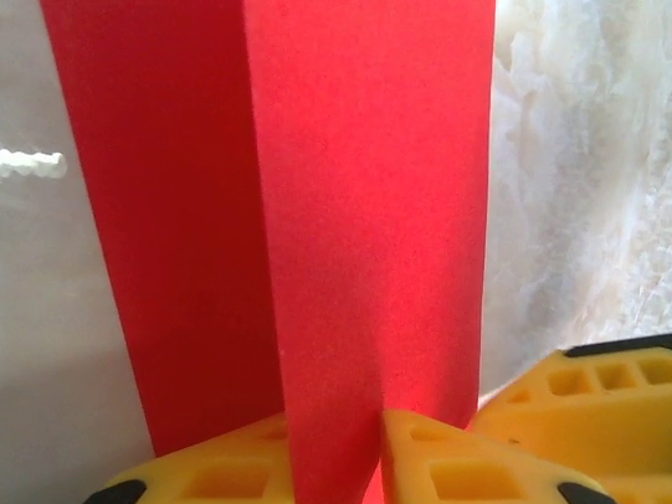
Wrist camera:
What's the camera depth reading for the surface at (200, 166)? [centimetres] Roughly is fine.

7cm

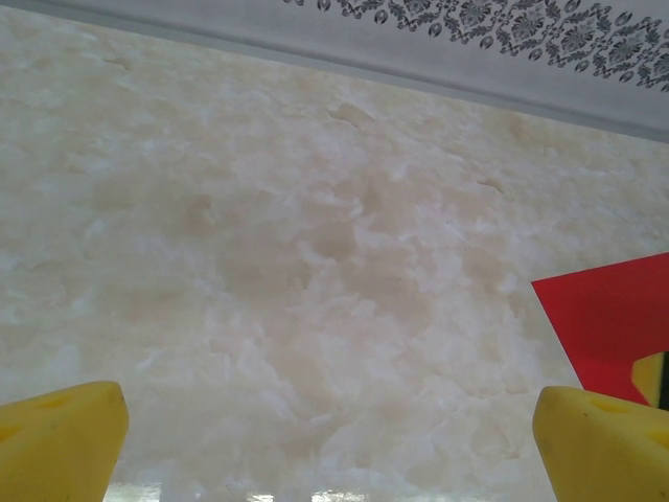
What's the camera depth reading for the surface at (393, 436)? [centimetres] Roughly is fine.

27cm

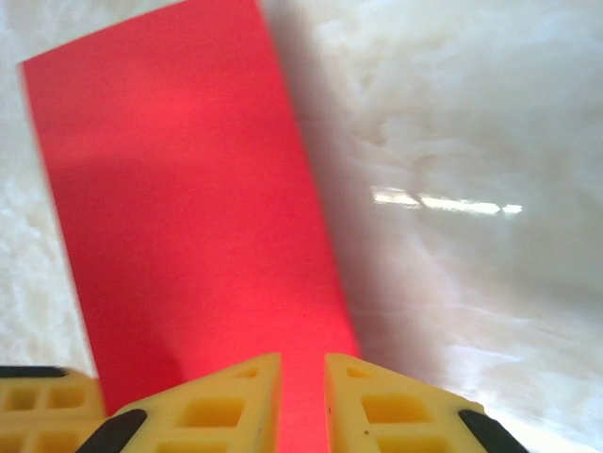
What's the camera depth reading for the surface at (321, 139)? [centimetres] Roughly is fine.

14cm

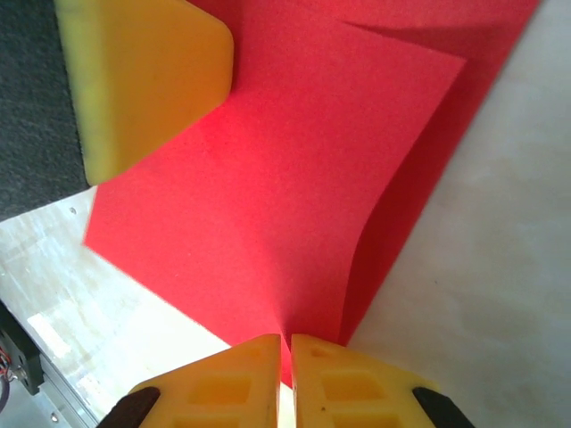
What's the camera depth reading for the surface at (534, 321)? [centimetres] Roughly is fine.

6cm

